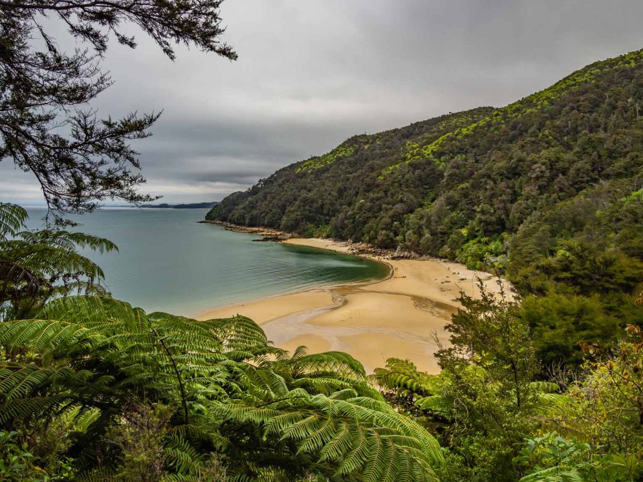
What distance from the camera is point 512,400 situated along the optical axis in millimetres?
3103

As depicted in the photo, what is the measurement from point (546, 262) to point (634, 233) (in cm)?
601

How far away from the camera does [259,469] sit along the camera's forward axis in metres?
1.98

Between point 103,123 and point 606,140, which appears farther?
point 606,140

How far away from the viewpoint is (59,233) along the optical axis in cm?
370

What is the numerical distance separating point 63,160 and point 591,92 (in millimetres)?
62704

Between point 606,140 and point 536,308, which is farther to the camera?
point 606,140

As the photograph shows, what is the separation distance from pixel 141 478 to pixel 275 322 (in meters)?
15.6

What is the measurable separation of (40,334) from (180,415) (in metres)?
1.06

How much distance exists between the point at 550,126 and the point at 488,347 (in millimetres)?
49404

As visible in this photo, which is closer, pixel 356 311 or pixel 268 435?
pixel 268 435

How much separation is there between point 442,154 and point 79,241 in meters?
58.1

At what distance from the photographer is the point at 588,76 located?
186 ft

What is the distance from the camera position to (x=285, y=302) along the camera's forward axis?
66.3 ft

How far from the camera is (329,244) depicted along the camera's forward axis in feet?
157

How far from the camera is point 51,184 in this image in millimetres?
3639

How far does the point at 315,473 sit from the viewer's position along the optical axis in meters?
2.04

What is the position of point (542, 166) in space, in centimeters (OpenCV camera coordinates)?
(2201, -740, 3150)

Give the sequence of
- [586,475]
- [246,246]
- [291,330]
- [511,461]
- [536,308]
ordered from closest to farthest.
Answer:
[586,475]
[511,461]
[536,308]
[291,330]
[246,246]

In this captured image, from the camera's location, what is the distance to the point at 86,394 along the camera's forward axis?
1954 millimetres

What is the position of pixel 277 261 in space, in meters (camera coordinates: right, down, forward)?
(-5.00, 2.27, 35.28)

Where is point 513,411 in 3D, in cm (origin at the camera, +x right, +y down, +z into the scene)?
(183, 163, 301)

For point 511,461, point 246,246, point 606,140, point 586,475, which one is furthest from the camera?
point 246,246
